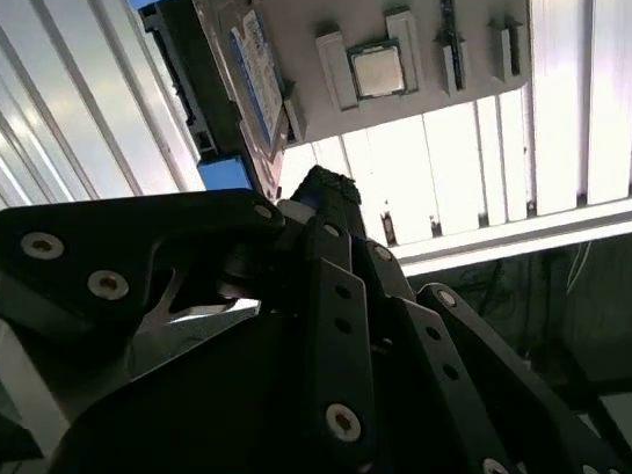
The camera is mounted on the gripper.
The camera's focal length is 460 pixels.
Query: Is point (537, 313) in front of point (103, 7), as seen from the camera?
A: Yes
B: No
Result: B
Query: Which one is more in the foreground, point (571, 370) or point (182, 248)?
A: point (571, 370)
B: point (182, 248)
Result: B
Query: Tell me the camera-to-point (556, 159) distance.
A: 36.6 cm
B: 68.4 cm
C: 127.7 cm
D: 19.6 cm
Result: A
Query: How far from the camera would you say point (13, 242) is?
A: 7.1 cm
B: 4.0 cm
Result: A
